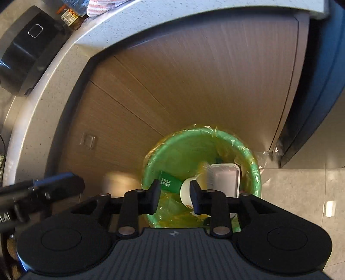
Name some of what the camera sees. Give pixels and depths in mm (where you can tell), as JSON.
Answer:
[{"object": "wood cabinet", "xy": [193, 86], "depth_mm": 337}, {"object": "white cup", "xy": [185, 191]}, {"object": "yellowish liner", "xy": [172, 212]}, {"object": "green wrapper", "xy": [169, 182], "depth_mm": 509}, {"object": "clear tray", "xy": [225, 179]}, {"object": "green bin", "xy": [215, 134], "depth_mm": 407}]

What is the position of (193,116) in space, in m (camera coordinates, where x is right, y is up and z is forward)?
(0.057, 0.085, 0.478)

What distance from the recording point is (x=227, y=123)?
486mm

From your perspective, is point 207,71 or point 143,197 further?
point 207,71

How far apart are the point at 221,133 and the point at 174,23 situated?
0.289m

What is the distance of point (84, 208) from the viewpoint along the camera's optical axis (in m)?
0.074

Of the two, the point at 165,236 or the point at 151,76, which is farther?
the point at 151,76

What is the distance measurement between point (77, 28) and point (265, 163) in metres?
1.055

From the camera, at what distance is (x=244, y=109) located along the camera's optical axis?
1.291ft

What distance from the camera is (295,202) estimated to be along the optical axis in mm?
651

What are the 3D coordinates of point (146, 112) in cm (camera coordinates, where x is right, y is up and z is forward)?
(-8.0, 9.1, 44.0)

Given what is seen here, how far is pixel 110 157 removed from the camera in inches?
13.95

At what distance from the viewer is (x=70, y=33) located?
366 millimetres

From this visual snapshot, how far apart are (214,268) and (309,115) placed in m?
0.484

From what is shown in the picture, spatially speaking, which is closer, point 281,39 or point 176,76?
point 281,39

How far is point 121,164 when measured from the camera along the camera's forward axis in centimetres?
39.0

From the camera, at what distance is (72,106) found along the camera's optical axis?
10.02 inches

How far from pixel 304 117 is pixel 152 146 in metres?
0.477
